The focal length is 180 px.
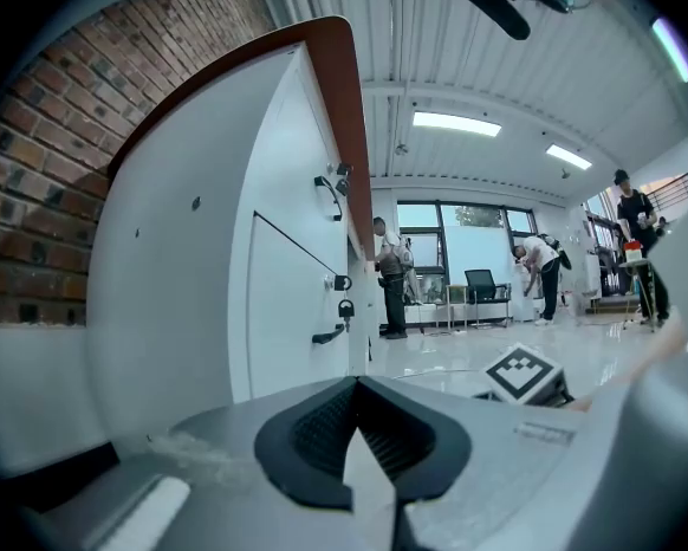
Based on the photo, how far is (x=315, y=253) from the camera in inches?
7.76

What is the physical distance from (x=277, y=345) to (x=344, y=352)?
251mm

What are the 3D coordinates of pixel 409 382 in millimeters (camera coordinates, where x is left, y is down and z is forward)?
(-334, 545, 789)

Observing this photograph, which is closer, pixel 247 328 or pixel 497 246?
pixel 247 328

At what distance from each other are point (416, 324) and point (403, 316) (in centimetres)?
79.1

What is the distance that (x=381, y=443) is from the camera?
70 mm

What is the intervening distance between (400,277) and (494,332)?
1.432 m

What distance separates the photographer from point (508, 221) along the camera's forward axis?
2989mm

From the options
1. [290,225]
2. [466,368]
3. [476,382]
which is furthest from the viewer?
[466,368]

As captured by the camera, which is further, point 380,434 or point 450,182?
point 450,182

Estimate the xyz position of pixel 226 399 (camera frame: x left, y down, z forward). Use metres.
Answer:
(0.055, 0.056, 0.064)

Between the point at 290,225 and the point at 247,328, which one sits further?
the point at 290,225

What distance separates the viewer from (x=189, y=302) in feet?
0.250

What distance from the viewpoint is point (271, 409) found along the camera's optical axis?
0.063m

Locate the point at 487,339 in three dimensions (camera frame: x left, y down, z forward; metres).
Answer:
(-1.495, 0.652, 1.476)

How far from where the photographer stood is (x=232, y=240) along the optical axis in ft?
0.254

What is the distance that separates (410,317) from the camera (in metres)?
2.786

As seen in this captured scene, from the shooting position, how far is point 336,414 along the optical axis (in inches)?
2.93

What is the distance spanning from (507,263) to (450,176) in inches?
83.23

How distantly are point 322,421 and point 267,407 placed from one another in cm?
2.5

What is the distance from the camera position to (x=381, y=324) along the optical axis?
2.808 meters

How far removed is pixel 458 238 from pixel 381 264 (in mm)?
2150

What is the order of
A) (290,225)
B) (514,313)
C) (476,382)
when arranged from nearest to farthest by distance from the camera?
(290,225) < (476,382) < (514,313)
